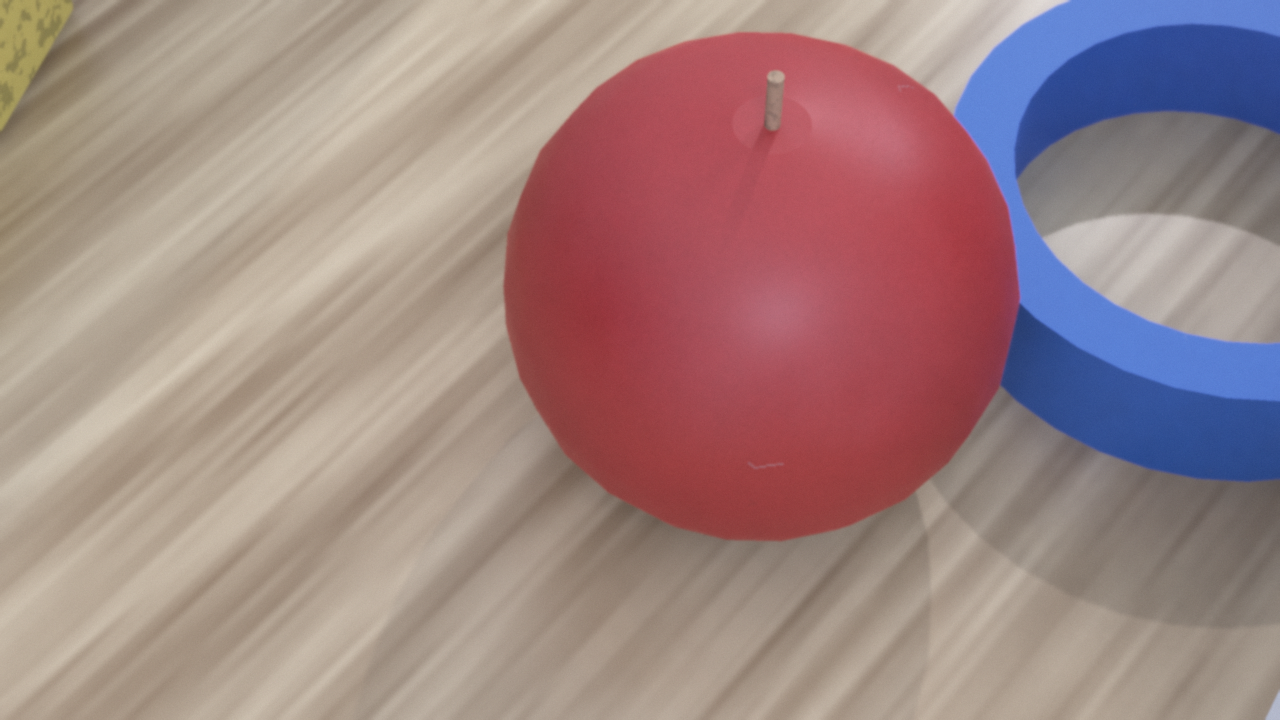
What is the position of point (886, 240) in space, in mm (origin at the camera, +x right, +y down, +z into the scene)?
(36, -18, 331)

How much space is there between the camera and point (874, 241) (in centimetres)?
33.0

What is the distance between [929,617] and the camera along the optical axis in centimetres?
37.5

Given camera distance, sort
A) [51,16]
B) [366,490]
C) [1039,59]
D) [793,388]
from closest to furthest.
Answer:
[793,388] < [366,490] < [1039,59] < [51,16]

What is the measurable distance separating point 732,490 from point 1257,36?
0.155m

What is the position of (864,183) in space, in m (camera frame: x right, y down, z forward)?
(0.033, -0.026, 0.333)

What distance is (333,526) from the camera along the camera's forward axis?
1.262 feet

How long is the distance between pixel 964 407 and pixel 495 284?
0.106m

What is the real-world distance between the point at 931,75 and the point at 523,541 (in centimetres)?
13.5

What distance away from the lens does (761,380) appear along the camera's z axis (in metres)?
0.329

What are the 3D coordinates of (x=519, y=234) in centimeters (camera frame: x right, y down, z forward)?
(-1.9, -2.0, 35.3)

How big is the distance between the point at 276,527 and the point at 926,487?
0.112m

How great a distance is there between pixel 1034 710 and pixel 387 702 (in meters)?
0.105

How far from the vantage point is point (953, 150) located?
34.6 centimetres

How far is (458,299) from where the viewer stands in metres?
0.415

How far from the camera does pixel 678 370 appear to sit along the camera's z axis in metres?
0.331

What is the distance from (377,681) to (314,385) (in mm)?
62

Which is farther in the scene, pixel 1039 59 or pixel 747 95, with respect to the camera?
pixel 1039 59

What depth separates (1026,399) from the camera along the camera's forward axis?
399 millimetres

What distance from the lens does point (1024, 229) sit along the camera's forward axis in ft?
1.293

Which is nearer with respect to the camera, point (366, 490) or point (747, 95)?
point (747, 95)

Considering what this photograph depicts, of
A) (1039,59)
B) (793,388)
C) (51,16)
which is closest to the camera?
(793,388)

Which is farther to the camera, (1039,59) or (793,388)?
(1039,59)
